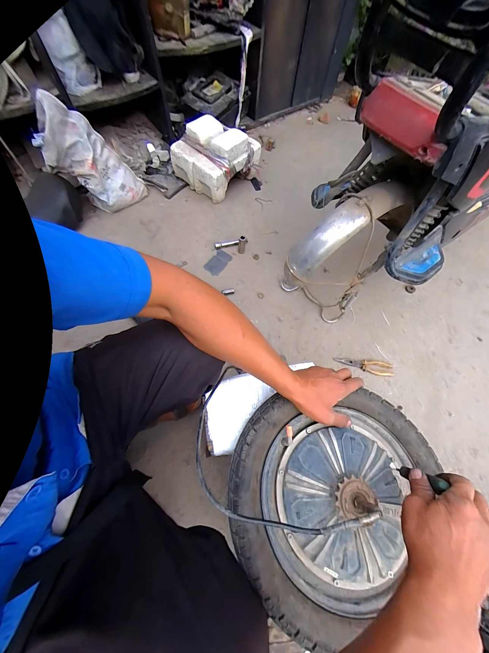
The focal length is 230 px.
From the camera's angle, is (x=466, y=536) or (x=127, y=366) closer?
(x=466, y=536)

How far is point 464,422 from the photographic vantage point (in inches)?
29.40

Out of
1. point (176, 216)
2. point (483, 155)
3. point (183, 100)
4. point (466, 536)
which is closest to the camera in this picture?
point (466, 536)

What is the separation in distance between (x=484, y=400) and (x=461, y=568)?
0.801m

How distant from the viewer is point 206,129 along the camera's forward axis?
3.939ft

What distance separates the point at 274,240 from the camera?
105.1 centimetres

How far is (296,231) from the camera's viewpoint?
3.468 feet

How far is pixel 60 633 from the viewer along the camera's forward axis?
0.268 metres

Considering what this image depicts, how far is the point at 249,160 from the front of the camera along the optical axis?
3.858 ft

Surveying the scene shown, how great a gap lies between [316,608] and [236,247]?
101.4 cm

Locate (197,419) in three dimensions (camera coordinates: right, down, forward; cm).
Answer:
(-14.2, 27.9, 69.0)

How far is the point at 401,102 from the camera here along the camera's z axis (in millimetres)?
338

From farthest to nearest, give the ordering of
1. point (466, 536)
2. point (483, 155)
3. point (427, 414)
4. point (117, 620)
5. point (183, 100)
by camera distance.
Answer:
point (183, 100) > point (427, 414) > point (483, 155) > point (117, 620) > point (466, 536)

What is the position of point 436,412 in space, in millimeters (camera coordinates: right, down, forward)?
(631, 282, 755)

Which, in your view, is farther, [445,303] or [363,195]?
[445,303]

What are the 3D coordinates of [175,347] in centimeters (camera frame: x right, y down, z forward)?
(-10.8, 3.3, 36.3)

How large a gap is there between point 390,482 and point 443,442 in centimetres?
53.4

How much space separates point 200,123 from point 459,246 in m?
1.390

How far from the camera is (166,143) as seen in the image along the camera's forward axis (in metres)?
1.229

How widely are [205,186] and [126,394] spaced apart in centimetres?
107.3

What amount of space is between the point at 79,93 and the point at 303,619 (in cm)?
158.3

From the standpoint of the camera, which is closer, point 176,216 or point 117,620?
point 117,620

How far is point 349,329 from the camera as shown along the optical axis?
0.864m
